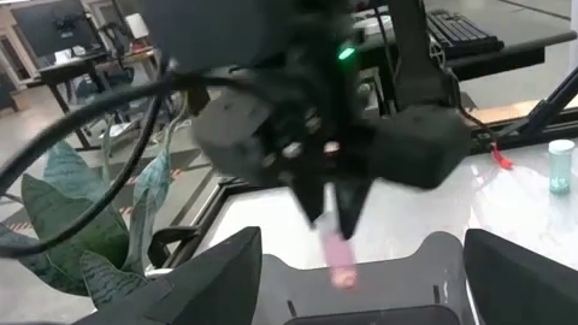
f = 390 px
Seen from the camera, of pixel <547, 159> and pixel <33, 204> the further one is pixel <547, 159>.
Between pixel <174, 300> and pixel <506, 190>, the nearer to the camera turns out to be pixel <174, 300>.
Of the two, pixel <263, 47> and pixel <207, 179>, the farther is pixel <207, 179>.
The camera is separated from pixel <37, 224> by 27 cm.
The distance from pixel <174, 300> to pixel <33, 204> is 24 cm.
Pixel <207, 179> and pixel <37, 224> sit about 269 cm from each other.
The real-world distance between pixel <263, 47> and pixel <547, 159> is approximately 52 cm.
